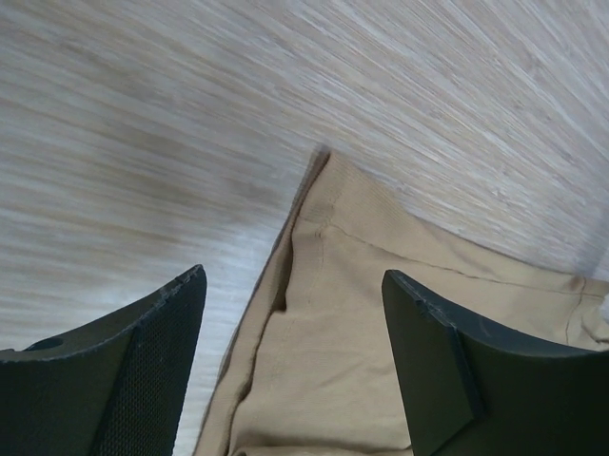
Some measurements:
Q1. nearer the camera? pixel x=128, y=386 or pixel x=336, y=363
A1. Pixel x=128, y=386.

Q2. Can you tell how far pixel x=518, y=33 is from the camera?
A2. ~224 millimetres.

Q3. does pixel x=87, y=429 sit closer to the lens than pixel x=389, y=420 does
Write 1 for yes and 0 for no.
A3. 1

